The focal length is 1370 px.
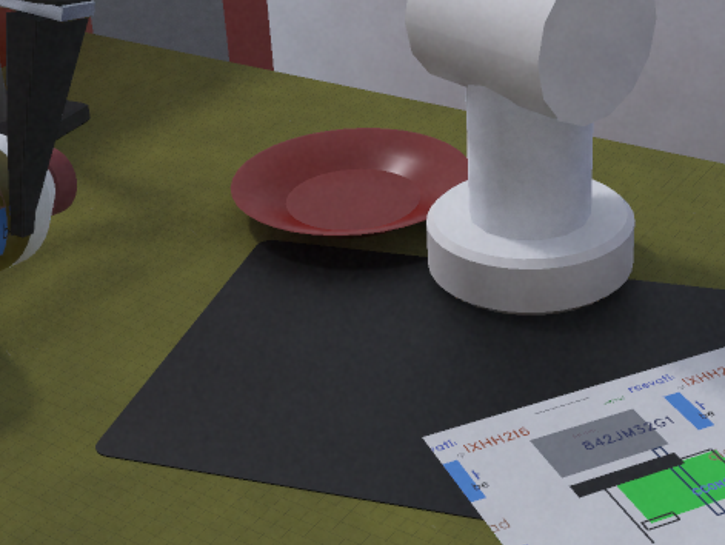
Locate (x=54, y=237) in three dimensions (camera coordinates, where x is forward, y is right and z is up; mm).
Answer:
(857, -193, 22)

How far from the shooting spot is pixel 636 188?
867 millimetres

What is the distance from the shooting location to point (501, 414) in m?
0.665

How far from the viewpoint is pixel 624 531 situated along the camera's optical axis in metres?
0.587

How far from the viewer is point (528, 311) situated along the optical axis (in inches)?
29.01

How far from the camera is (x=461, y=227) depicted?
761 mm

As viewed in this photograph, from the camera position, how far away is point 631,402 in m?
0.667

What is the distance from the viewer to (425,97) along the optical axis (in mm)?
1364

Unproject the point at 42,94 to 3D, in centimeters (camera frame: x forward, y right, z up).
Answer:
(49.8, -11.7, 6.5)

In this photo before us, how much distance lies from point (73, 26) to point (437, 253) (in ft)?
1.015

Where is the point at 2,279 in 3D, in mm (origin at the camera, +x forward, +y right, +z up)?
(815, -214, -4)

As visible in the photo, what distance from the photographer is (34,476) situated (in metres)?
0.648

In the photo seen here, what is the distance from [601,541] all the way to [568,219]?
0.703 ft

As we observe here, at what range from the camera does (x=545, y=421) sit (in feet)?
2.160

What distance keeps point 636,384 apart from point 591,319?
64 mm
